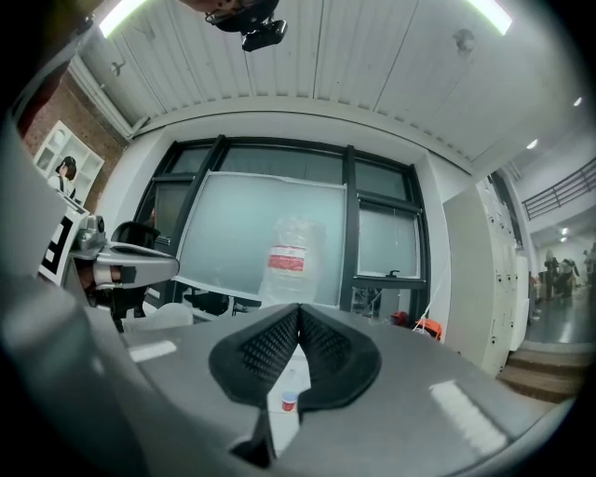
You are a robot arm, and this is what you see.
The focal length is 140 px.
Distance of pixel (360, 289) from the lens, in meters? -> 1.230
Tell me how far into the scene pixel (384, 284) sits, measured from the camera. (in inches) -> 44.9
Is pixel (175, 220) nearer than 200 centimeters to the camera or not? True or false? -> true
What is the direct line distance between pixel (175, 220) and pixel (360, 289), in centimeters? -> 210.7
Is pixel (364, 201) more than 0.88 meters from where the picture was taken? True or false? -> true
